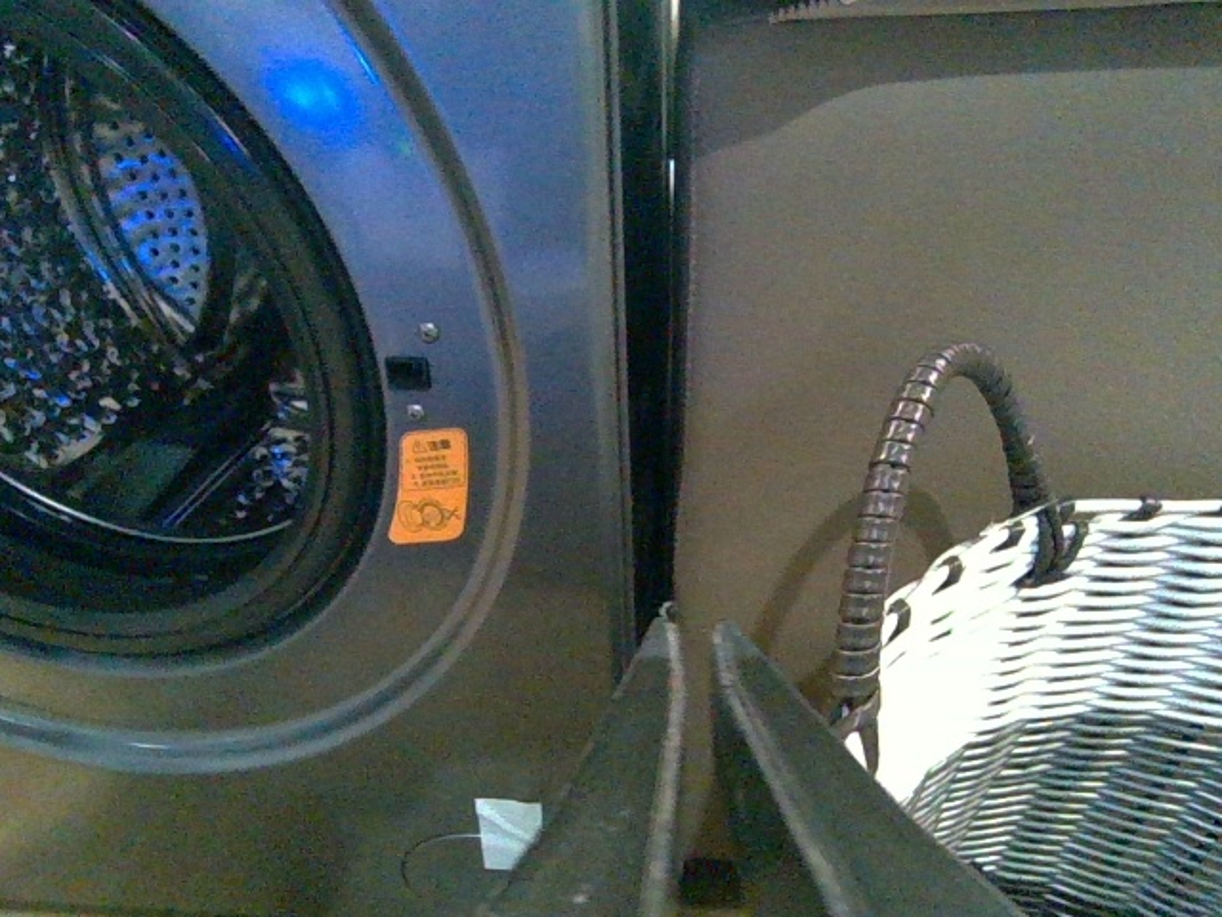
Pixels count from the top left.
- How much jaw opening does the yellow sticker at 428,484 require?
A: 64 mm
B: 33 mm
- B
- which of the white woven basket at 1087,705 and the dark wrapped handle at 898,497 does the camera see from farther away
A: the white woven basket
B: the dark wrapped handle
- A
